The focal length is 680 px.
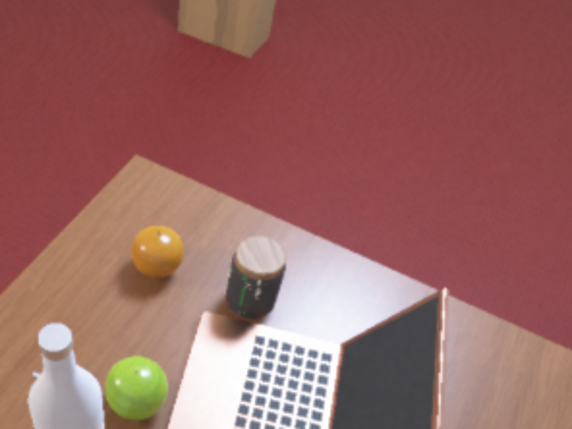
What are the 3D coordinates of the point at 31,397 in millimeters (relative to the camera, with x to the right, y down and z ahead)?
(-254, 183, 639)

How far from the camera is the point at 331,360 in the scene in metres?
0.958

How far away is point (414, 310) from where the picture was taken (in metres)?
0.886

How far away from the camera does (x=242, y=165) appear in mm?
2438

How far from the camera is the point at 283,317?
1.010 meters

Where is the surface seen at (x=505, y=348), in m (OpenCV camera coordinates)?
(0.314, 0.198, 1.043)

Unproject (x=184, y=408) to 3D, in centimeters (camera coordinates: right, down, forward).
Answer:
(-13.0, 25.4, 86.3)

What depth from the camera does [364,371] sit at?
89.3 centimetres

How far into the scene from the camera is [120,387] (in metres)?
0.805

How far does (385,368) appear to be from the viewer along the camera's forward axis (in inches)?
33.92

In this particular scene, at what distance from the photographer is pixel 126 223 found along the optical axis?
108.6cm

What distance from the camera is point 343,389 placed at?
2.977 feet
